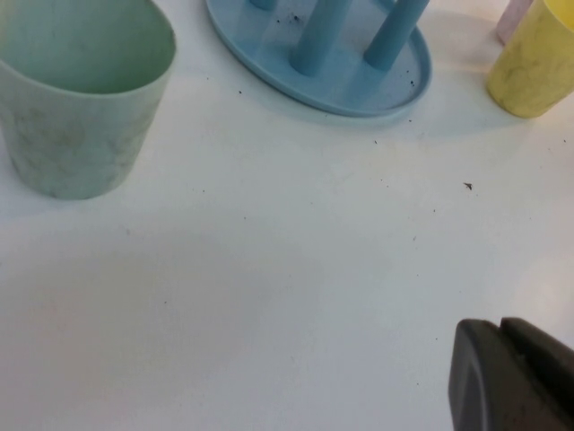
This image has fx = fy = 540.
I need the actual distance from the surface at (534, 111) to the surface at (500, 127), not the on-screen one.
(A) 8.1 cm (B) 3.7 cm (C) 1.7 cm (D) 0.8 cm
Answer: B
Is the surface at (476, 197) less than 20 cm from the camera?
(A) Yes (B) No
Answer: B
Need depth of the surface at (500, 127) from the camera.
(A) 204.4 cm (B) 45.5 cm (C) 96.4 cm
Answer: B
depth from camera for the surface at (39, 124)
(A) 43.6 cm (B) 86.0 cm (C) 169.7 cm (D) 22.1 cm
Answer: D
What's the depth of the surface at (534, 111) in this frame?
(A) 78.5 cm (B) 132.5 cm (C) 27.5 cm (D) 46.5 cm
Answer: D
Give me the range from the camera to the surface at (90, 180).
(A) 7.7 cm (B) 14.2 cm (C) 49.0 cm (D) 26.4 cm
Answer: D
